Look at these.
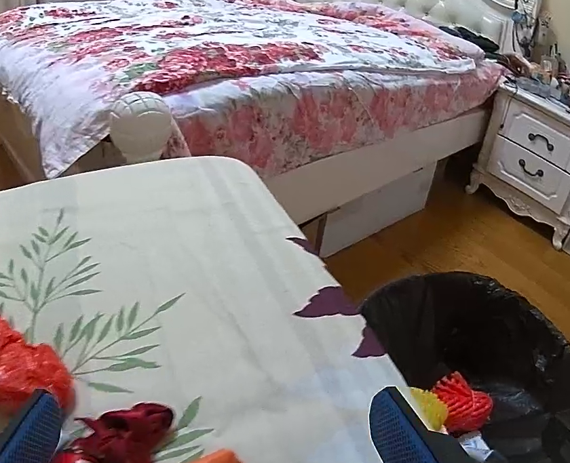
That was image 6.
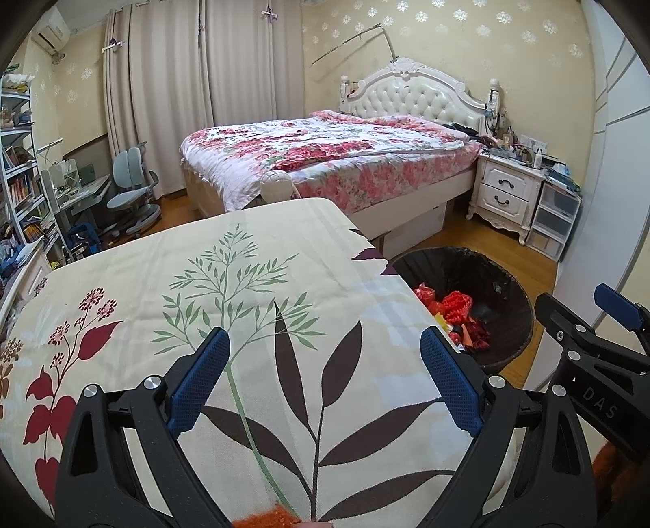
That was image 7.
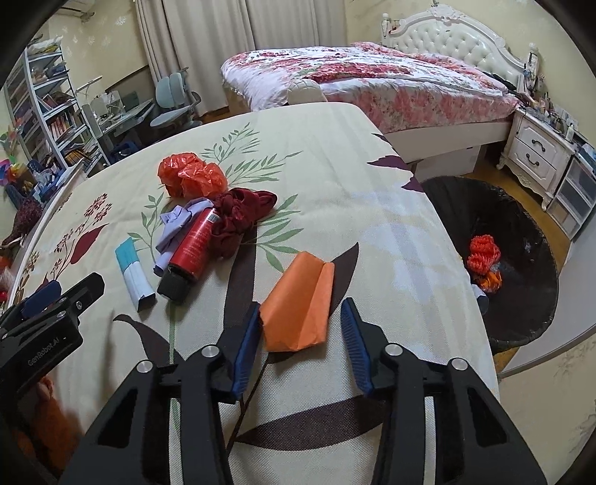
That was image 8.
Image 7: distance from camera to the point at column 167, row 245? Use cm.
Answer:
36.7
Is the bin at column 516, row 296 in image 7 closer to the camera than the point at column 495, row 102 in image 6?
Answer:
Yes.
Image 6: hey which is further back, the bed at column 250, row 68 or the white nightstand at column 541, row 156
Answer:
white nightstand
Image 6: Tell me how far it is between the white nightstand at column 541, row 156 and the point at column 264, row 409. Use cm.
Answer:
179.3
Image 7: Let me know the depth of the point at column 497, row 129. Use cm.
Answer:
150.5
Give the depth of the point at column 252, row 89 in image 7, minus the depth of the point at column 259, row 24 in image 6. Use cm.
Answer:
115.5
